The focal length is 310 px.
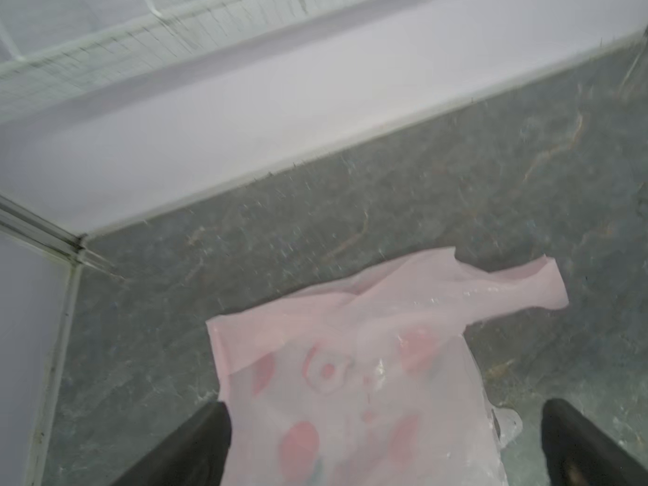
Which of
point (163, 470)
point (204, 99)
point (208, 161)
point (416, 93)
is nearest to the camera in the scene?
point (163, 470)

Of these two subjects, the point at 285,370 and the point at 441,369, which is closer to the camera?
the point at 441,369

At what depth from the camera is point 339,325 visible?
394 millimetres

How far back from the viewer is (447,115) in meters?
0.538

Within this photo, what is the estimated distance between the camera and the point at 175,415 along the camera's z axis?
17.32 inches

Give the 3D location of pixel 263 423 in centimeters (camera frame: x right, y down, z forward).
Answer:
(-6.9, 20.4, 40.0)

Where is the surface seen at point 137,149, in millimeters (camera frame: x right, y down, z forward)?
(-283, -136, 544)

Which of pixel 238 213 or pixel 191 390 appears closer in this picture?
pixel 191 390

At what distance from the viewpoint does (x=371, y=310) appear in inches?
15.36

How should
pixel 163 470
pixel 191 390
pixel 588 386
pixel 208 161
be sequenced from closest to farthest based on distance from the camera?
pixel 163 470, pixel 588 386, pixel 191 390, pixel 208 161

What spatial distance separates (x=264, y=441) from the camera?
0.391 metres

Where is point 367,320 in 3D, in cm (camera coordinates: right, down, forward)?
(5.7, 9.0, 38.8)

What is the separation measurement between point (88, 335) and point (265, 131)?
396mm

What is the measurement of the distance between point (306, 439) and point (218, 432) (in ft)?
1.075

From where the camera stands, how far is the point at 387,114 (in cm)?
56.6

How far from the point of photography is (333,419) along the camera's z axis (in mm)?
378

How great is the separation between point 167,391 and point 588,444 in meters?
0.493

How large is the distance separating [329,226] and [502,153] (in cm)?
30.1

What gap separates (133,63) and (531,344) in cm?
49.5

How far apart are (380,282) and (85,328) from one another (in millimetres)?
455

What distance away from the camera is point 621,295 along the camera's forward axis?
333 mm

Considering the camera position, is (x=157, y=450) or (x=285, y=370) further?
(x=285, y=370)

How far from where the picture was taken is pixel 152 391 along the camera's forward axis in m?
0.465
